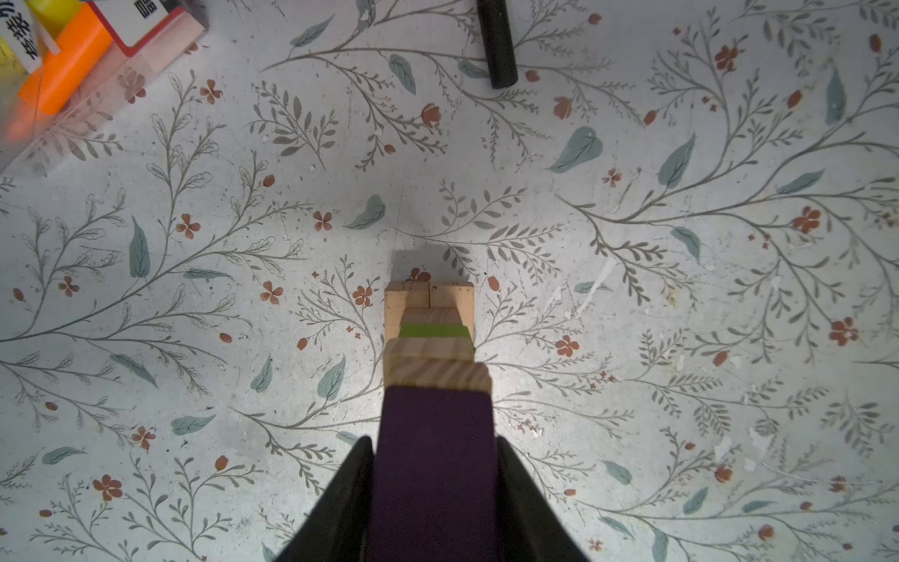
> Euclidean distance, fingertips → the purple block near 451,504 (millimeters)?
28 mm
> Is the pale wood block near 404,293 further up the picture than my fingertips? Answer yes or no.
yes
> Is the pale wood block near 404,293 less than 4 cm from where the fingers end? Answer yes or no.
no
